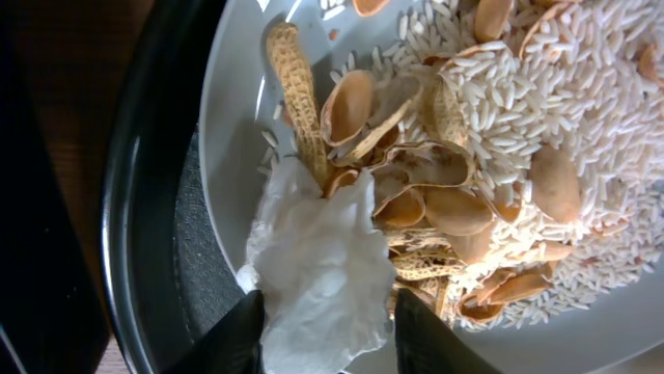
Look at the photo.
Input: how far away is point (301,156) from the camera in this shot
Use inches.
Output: Point (301,156) sits about 4.1 in away.
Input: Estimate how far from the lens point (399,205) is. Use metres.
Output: Estimated at 0.100 m.
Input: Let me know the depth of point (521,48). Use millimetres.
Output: 88 mm or so.
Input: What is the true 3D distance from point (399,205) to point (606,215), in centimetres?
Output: Close to 6.0 cm.
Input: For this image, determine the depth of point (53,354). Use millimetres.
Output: Somewhere near 114 mm.
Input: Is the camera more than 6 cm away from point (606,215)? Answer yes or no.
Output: Yes.
